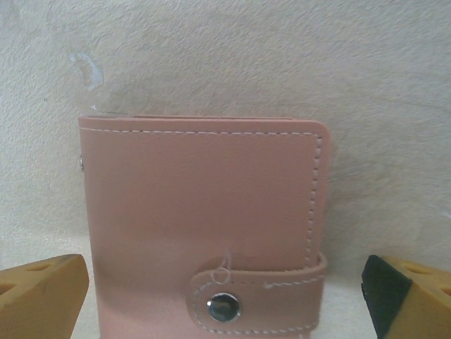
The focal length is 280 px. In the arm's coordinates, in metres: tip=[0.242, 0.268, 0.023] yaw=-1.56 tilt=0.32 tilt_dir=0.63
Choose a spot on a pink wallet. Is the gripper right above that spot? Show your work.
Pink wallet: pixel (204, 212)
Going straight down, the gripper lands at: (225, 268)
Gap right in the image: about -0.003 m
Gap up in the image: about 0.025 m
Image right, in the arm's axes = (cos(yaw), sin(yaw)) = (cos(-1.56), sin(-1.56)) = (0.011, -1.000)
Image up, in the arm's axes = (-sin(yaw), cos(yaw)) = (1.000, 0.011)
Move = gap right * image right + gap up * image up = -0.003 * (0.011, -1.000) + 0.025 * (1.000, 0.011) = (0.025, 0.003) m
Goal = tip + move = (0.242, 0.268) + (0.025, 0.003) = (0.267, 0.271) m
Length of the move = sqrt(0.025^2 + 0.003^2) = 0.025 m
Lined up (within 0.02 m)? 0.025 >= 0.02, so no
